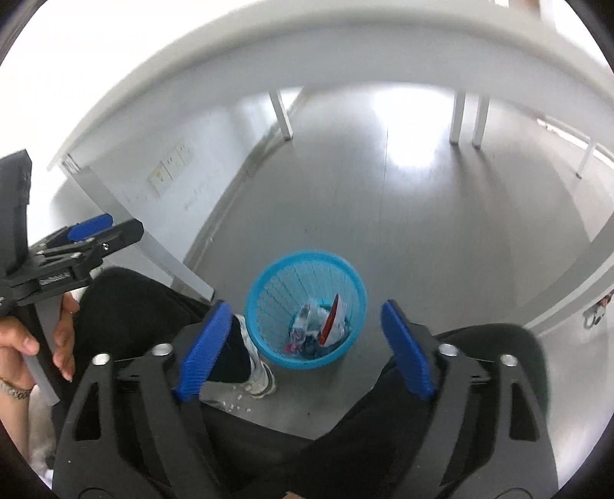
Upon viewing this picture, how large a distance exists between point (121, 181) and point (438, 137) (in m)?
1.554

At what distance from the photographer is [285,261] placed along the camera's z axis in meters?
0.580

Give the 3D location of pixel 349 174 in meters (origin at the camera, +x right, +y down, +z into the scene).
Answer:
(0.209, -0.330, 1.083)

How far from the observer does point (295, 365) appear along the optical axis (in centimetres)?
42.0

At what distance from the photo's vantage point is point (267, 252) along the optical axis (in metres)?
0.918

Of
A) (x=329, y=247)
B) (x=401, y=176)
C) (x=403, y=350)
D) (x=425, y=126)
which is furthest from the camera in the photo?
(x=425, y=126)

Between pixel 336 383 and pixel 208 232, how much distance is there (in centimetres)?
82.3

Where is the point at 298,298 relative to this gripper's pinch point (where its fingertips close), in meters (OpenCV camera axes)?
(-0.020, 0.127, 0.563)

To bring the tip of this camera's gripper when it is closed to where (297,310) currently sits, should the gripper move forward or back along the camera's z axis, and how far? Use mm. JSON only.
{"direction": "forward", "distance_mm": 596}

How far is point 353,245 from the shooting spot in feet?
2.795

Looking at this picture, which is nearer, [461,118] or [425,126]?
[461,118]

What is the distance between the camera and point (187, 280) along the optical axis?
28.41 inches

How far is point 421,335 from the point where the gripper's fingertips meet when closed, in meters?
0.065

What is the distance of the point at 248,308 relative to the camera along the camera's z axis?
0.515 m

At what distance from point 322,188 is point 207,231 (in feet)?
1.846

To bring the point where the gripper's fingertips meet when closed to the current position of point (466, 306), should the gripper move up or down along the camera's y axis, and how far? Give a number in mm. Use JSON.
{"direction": "down", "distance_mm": 166}

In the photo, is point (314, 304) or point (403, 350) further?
point (314, 304)

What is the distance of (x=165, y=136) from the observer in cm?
70.4

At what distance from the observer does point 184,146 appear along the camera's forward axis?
0.808m

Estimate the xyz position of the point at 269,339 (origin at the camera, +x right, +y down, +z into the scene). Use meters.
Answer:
(-0.088, 0.236, 0.545)

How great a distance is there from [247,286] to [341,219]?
17.54 inches

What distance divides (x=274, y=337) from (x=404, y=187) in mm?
814

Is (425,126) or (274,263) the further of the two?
(425,126)

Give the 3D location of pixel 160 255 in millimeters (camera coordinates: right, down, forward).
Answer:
(-427, 34, 604)

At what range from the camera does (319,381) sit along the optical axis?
60.2 cm

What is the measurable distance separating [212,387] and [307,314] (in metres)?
0.419

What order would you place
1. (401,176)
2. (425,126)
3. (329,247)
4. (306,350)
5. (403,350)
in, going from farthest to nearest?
(425,126) > (401,176) > (329,247) > (306,350) > (403,350)
